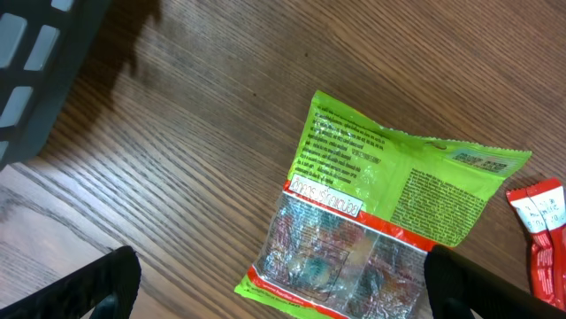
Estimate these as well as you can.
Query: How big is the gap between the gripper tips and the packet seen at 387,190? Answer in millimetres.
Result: approx. 116 millimetres
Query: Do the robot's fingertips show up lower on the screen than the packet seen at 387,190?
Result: yes
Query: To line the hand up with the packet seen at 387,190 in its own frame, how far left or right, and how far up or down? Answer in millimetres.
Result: 68 millimetres to the right / 28 millimetres down
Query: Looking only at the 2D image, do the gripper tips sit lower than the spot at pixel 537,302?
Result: no
